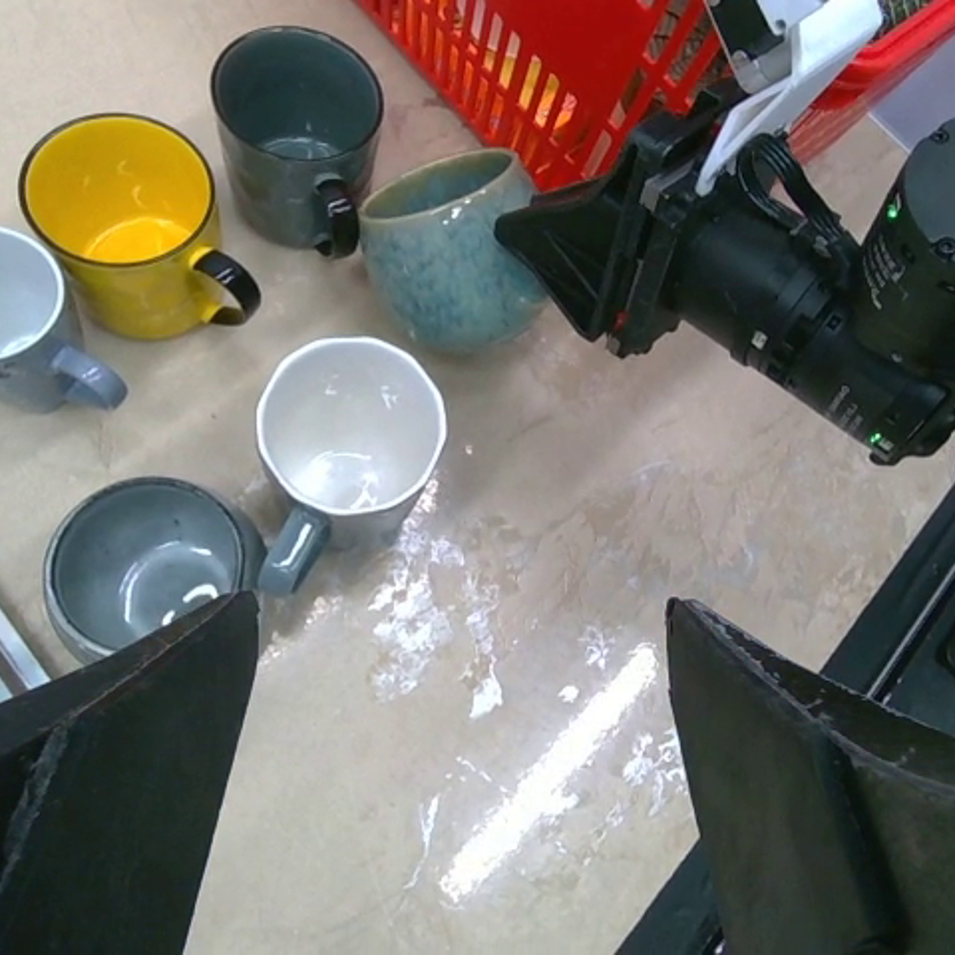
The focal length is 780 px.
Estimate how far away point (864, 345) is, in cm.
25.2
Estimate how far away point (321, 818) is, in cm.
39.1
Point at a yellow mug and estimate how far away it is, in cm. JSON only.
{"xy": [116, 188], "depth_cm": 41.5}
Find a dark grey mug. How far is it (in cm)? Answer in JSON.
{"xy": [297, 98], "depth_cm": 45.7}
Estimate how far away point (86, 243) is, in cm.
42.4
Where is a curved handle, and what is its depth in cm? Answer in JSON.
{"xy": [305, 532], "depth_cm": 33.0}
